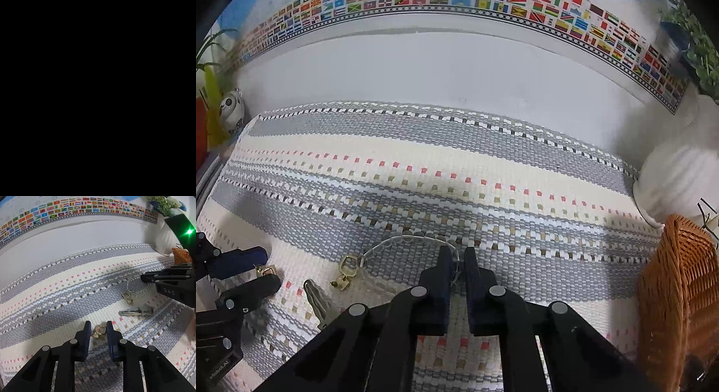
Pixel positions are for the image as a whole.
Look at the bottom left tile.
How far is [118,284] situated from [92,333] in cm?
10.6

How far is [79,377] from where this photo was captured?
8.0cm

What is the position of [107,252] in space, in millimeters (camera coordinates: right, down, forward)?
(26, -124, 255)

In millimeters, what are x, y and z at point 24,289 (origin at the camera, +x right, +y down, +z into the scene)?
(-182, -15, 176)

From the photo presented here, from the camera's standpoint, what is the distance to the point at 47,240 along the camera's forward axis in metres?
0.186

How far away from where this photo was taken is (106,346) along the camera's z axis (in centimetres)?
10.9

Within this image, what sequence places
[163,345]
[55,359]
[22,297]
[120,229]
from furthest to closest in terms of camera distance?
[120,229] → [22,297] → [163,345] → [55,359]

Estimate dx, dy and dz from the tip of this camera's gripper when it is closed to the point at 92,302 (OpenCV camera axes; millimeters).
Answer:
(-11, -27, 28)

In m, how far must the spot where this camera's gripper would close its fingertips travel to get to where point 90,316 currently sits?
0.018

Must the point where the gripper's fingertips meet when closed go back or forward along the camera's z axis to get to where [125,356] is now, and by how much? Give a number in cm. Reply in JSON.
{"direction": "back", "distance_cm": 6.9}

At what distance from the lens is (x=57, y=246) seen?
0.690 ft

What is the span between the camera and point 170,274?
138 millimetres

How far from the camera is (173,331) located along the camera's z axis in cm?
11.0

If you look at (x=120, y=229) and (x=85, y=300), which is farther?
(x=120, y=229)

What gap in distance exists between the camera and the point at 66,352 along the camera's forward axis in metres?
0.061

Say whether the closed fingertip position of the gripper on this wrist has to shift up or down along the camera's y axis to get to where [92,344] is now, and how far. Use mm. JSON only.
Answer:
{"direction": "down", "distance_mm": 26}

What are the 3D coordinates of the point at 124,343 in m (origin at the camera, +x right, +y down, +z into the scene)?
(0.023, 0.044, 0.071)

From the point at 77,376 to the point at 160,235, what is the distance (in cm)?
46.6

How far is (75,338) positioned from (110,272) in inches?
6.33

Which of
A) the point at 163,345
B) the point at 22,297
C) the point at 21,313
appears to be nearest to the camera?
the point at 163,345

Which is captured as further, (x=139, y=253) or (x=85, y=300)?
(x=139, y=253)

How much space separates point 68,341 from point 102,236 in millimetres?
284

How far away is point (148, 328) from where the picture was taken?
120 mm

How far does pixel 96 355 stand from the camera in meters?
0.102

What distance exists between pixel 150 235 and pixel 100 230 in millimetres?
254

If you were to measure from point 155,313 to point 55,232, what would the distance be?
0.284 m

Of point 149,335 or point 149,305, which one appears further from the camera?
point 149,305
